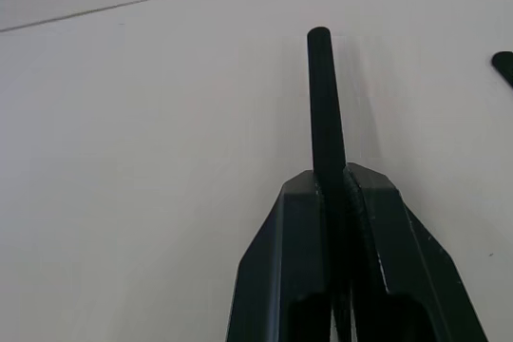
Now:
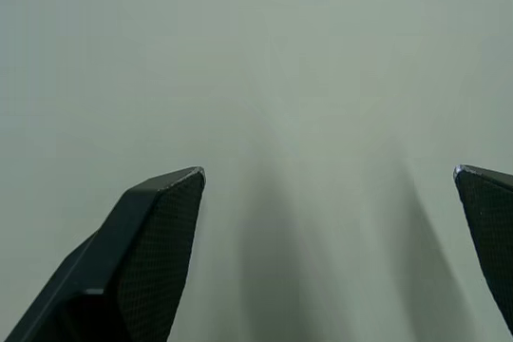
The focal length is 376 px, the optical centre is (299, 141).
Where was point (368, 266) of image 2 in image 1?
out of view
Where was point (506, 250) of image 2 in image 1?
on the gripper
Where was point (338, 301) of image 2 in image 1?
out of view
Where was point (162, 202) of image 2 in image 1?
on the gripper
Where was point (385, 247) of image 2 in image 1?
out of view
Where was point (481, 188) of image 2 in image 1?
on the gripper
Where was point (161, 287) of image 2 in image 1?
on the gripper
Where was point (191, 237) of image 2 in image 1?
on the gripper
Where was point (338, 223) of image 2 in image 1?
out of view
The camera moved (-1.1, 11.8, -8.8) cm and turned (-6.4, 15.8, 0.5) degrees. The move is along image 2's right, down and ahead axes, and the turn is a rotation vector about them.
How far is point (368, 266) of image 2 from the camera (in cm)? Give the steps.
In image 1: out of view, so can't triangulate
Depth by eye ≈ 11.8 cm
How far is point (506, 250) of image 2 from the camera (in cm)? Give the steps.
In image 1: it moves with the camera, so can't triangulate
Depth by eye ≈ 7.8 cm
